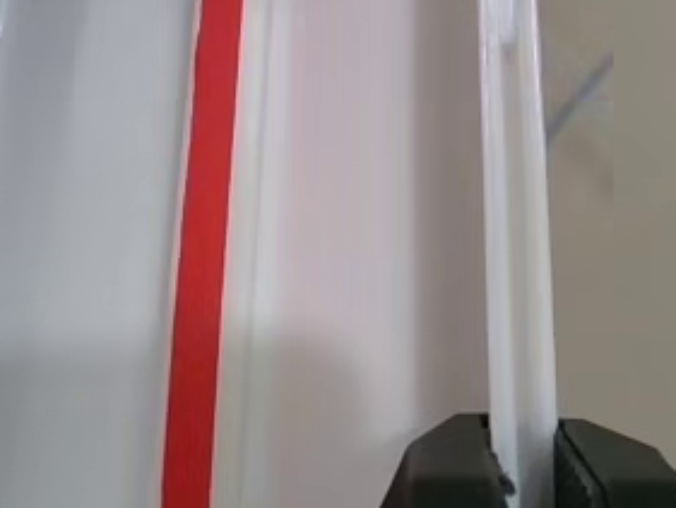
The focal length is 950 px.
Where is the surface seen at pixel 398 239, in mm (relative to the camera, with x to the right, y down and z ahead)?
(8, -2, 129)

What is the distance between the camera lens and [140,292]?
132mm

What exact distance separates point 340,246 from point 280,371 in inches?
0.76

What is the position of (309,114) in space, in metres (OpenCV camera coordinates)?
(-0.004, -0.020, 0.143)

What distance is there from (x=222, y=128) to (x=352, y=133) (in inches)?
0.74

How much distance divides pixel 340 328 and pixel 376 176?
24 mm

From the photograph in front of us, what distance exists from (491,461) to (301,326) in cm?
5.1

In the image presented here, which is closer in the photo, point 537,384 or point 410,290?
point 537,384

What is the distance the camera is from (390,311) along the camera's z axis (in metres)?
0.123

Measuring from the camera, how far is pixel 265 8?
151 millimetres

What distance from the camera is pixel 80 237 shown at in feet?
0.452

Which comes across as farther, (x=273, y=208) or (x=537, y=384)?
(x=273, y=208)

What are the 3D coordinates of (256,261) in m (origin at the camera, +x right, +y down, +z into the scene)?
(-0.011, 0.001, 0.131)

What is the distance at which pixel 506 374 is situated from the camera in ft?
0.306

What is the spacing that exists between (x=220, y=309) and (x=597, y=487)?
0.068 metres

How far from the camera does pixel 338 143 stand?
0.457 ft

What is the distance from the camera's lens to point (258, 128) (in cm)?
14.3

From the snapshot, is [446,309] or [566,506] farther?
[446,309]

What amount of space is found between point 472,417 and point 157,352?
0.053m

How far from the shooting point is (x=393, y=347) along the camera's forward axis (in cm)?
12.0

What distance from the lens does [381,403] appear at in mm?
117
